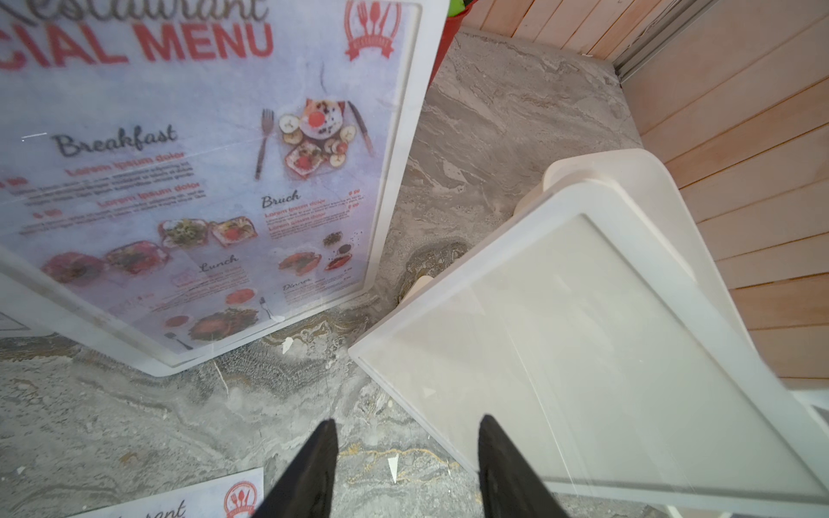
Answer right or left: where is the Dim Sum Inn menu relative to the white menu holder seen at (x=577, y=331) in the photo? left
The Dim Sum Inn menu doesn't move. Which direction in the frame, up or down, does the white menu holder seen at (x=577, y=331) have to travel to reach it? up
